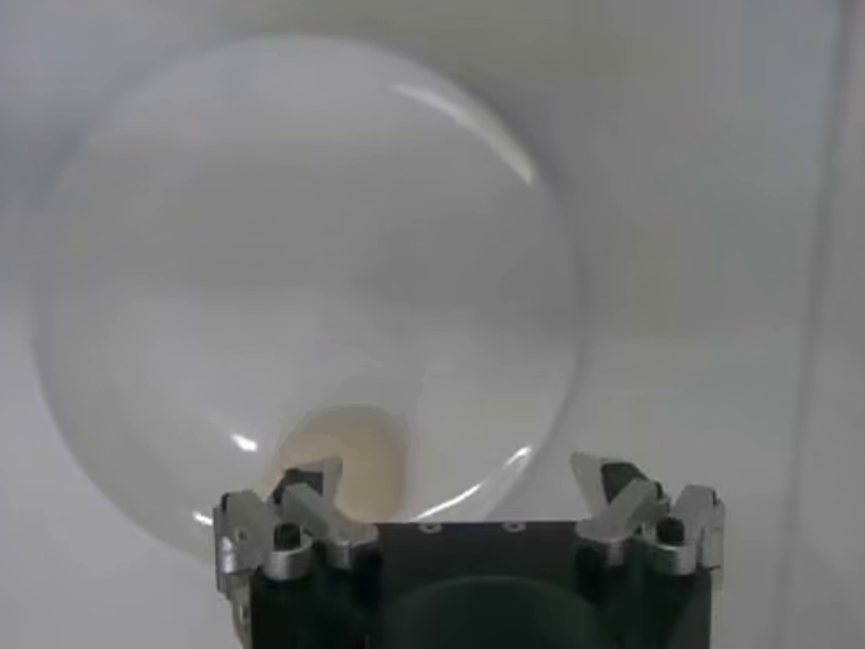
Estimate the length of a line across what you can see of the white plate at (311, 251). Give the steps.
Real size ≈ 31.8 cm
Edges: (36, 325), (570, 249)
Apparent size = √((570 − 36)² + (325 − 249)²) = 539 px
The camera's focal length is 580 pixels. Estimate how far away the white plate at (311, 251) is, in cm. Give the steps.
Depth = focal length × real size ÷ apparent size = 580 × 31.8 ÷ 539 = 34.2 cm
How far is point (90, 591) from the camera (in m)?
0.352
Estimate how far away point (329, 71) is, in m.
0.335
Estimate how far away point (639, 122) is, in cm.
38.0
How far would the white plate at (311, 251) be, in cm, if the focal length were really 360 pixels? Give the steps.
Depth = focal length × real size ÷ apparent size = 360 × 31.8 ÷ 539 = 21.2 cm
